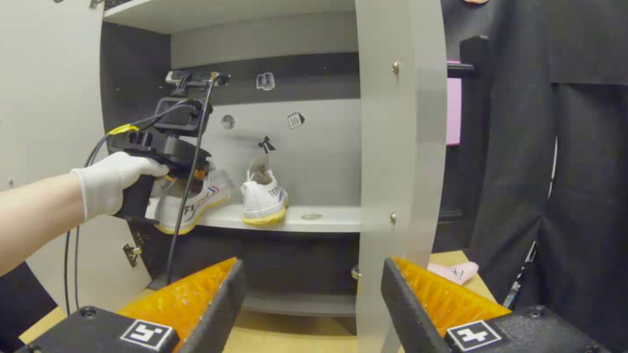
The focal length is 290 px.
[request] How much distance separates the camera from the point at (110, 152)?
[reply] 17.3 in
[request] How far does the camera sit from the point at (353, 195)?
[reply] 27.6 in
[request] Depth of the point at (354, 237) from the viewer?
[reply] 28.1 in
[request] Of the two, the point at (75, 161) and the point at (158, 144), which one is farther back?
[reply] the point at (75, 161)
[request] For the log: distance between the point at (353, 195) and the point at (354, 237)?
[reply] 5.1 in
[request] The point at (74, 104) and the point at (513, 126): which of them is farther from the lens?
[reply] the point at (513, 126)
